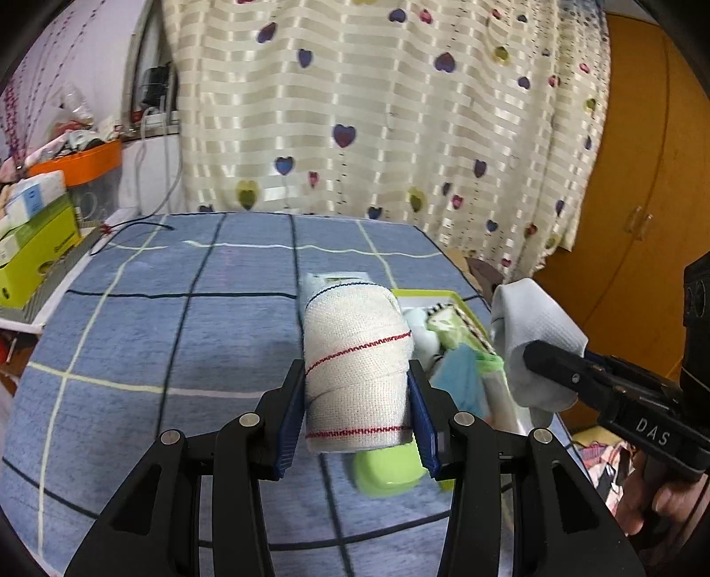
Prompt: Depth reading at point (538, 134) (m)?
Response: 0.60 metres

Prompt: Who is nearer to the camera, point (194, 387) or point (337, 247)?
Response: point (194, 387)

Prompt: I'm trying to figure out if point (190, 307) or point (505, 192) is closer to the camera. Which?
Response: point (190, 307)

